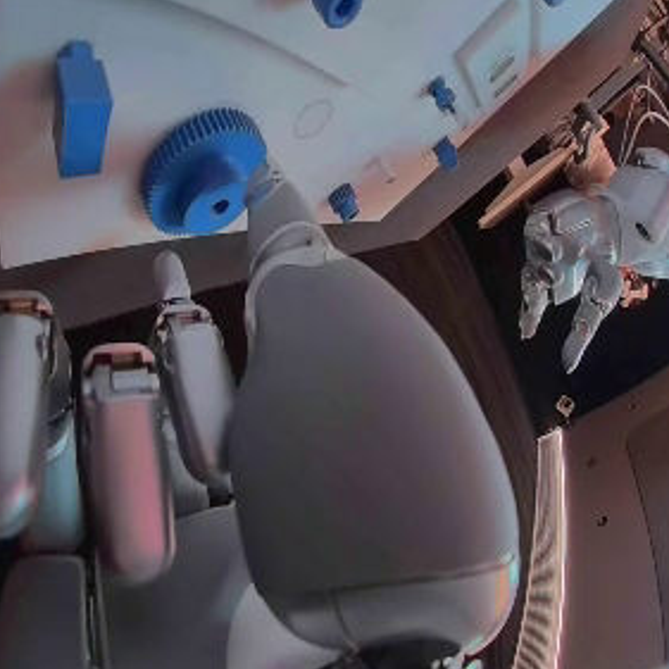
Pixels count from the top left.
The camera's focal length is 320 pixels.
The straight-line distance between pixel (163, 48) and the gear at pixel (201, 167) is 1.7 in.
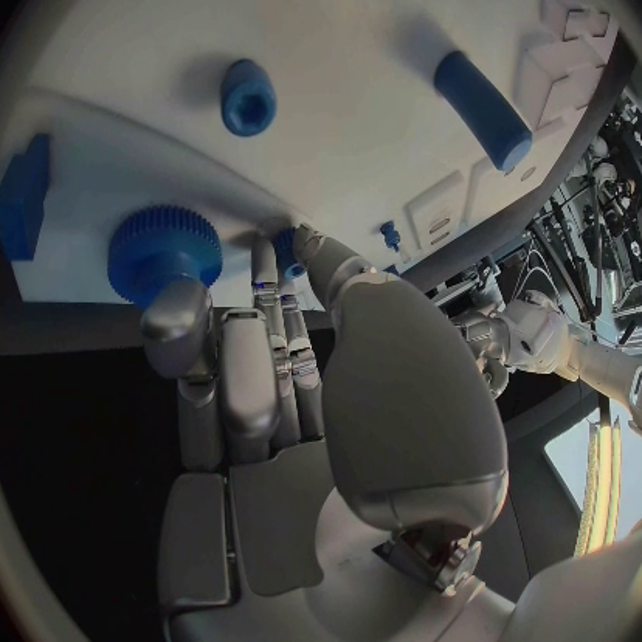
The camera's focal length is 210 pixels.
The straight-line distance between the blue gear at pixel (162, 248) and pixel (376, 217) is 5.6 in.
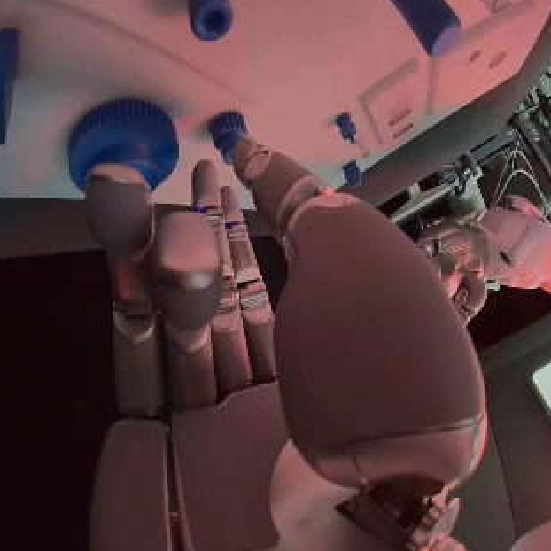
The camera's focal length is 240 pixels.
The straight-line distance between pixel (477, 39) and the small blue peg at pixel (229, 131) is 7.9 in.
